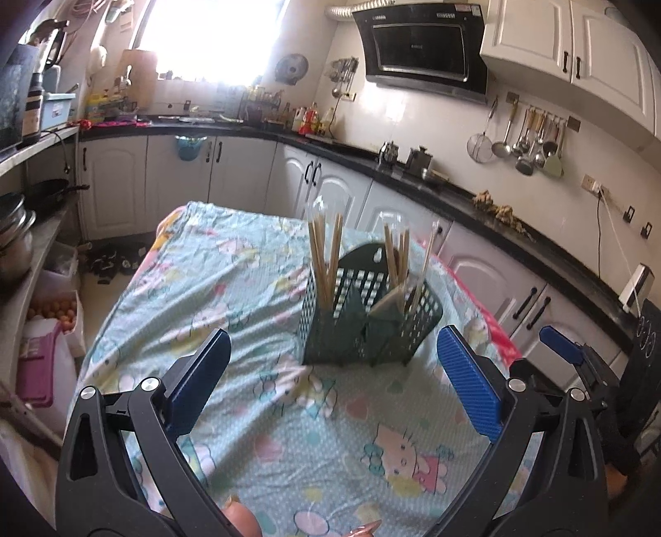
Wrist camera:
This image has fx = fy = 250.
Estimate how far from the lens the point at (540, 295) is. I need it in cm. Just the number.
58.0
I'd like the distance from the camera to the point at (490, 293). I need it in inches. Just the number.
28.3
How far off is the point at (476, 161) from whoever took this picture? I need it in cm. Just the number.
112.8
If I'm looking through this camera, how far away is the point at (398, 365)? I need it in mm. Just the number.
362
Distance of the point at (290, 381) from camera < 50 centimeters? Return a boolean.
True
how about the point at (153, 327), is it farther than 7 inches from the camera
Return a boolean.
True
